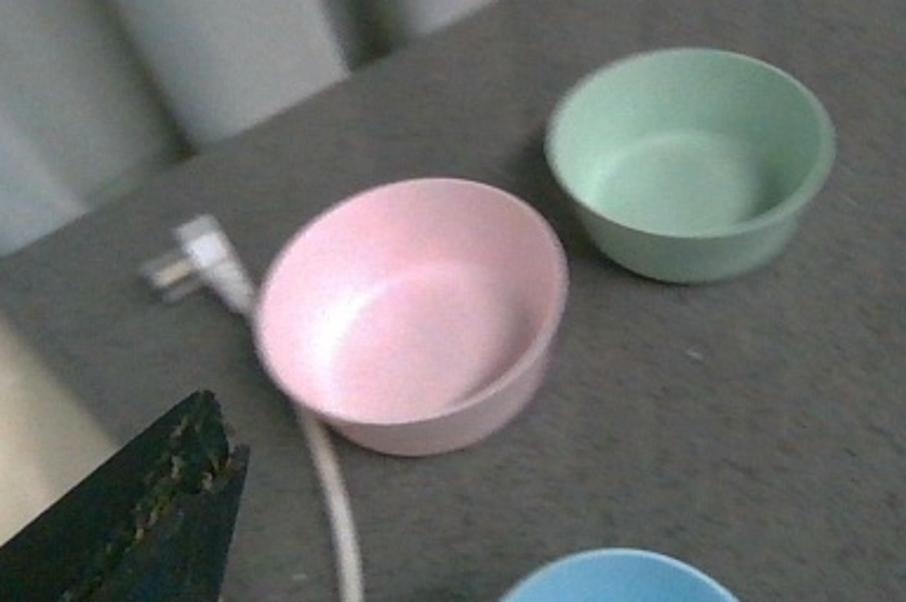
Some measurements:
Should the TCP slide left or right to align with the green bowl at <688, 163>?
Right!
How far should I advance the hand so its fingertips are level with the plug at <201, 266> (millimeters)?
Roughly 267 mm ahead of the tips.
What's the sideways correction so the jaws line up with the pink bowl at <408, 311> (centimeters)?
It comes to 5.6 cm to the left.
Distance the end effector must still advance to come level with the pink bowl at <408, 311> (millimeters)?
251 mm in the pointing direction.
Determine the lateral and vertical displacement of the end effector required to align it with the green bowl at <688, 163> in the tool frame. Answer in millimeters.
Move 72 mm to the right and 138 mm down.
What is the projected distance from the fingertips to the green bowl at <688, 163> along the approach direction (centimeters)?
32.3 cm more.
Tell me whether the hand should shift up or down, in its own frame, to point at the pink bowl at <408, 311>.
In the gripper's frame, the vertical direction toward the pink bowl at <408, 311> is down.
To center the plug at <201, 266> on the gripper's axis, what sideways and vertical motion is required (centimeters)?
The in-plane displacement from the gripper axis to the plug at <201, 266> amounts to 14.9 cm to the left and 16.0 cm down.
